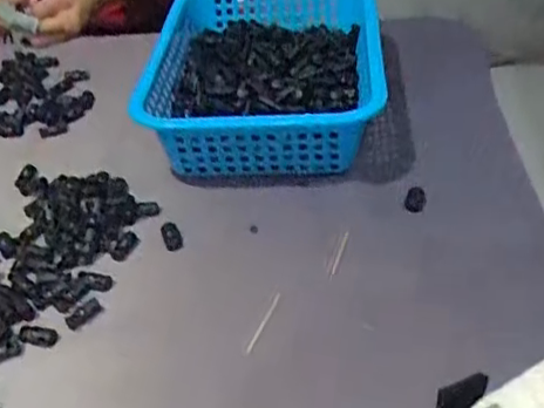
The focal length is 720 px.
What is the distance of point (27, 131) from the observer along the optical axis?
74.8cm

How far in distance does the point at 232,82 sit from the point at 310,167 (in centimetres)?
11.2

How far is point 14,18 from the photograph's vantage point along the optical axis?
0.90 meters

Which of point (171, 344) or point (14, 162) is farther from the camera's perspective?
point (14, 162)

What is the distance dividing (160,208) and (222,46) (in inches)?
8.11

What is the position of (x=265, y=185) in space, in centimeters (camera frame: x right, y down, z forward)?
(-0.6, -1.6, 65.2)

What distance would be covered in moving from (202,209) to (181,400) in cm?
15.8

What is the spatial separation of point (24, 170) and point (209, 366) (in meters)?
0.26

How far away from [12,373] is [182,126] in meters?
0.24

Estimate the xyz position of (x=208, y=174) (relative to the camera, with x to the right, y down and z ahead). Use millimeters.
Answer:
(-58, -27, 653)

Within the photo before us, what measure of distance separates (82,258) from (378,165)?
0.27 m

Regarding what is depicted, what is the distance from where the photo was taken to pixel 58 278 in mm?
567

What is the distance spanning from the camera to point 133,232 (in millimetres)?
602

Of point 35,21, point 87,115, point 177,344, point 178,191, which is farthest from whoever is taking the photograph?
point 35,21

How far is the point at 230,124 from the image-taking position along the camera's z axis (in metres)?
0.61

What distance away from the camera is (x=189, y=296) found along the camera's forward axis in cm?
59.1

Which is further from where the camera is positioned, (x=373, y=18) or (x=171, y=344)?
(x=373, y=18)

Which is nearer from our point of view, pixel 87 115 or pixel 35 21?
pixel 87 115

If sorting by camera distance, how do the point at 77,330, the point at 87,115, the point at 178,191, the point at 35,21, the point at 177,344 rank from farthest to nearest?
the point at 35,21, the point at 87,115, the point at 178,191, the point at 177,344, the point at 77,330

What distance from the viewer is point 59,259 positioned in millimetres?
584

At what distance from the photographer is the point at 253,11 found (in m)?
0.81

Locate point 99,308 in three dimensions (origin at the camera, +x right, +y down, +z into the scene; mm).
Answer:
(-130, 79, 542)

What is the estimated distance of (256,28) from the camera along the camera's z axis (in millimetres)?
787
